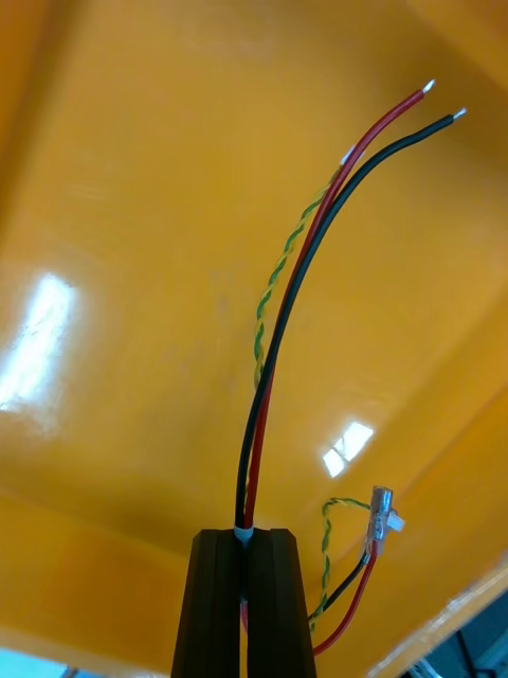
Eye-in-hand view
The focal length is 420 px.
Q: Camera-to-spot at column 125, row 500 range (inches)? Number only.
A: 9.7
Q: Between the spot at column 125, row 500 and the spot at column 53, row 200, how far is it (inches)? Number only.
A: 6.7
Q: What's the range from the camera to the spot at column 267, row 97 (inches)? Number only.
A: 6.5
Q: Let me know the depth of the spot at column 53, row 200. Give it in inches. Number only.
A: 7.0
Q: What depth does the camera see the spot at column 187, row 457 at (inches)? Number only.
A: 9.2
